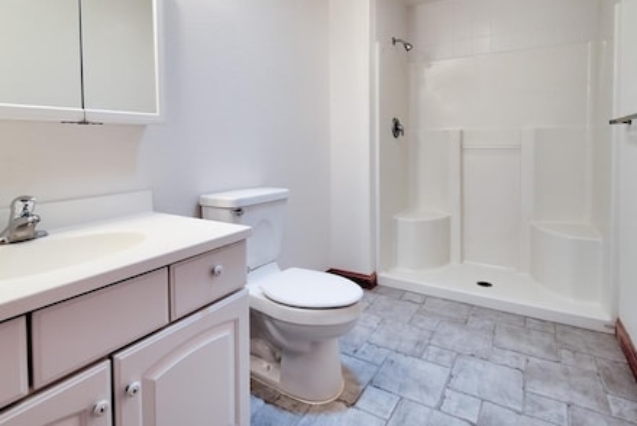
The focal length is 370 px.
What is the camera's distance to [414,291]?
271 cm

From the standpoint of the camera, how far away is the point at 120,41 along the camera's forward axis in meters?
1.21

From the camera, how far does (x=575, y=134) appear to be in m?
2.78

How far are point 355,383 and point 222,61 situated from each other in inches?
61.7

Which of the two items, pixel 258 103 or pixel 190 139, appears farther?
pixel 258 103

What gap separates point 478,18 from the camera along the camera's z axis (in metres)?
2.91

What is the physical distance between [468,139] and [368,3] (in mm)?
1363

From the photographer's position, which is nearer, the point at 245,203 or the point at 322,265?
the point at 245,203

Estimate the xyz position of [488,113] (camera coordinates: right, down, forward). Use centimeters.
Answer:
(133, -80, 302)

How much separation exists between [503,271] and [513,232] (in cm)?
31

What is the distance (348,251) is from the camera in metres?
2.75

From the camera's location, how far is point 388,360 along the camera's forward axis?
6.20 ft

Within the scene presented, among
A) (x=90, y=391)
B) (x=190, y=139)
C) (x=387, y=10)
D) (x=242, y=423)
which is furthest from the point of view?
(x=387, y=10)

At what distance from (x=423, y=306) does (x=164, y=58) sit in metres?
2.06

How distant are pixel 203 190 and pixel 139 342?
89 centimetres

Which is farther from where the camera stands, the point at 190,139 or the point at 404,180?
the point at 404,180

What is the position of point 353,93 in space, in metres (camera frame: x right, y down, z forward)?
(0.24, -0.84, 2.57)

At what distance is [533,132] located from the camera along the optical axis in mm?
2868

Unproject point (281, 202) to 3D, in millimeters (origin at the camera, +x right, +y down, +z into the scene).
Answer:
(-189, -61, 1834)

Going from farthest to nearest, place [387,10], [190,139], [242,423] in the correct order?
[387,10]
[190,139]
[242,423]

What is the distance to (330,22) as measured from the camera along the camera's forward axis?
255 cm

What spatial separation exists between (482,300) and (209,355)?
1.97 metres

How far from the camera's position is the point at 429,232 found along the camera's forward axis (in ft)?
9.71
